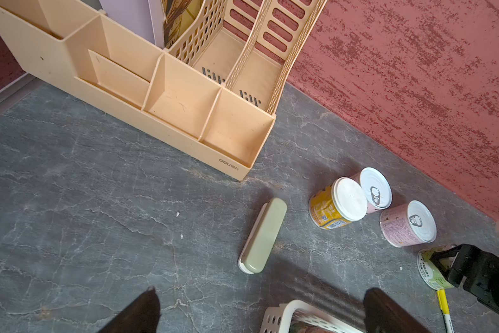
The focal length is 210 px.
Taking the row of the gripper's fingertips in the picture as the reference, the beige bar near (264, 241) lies above it.
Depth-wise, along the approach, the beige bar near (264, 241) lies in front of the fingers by 6.3in.
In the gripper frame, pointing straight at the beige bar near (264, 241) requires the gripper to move down.
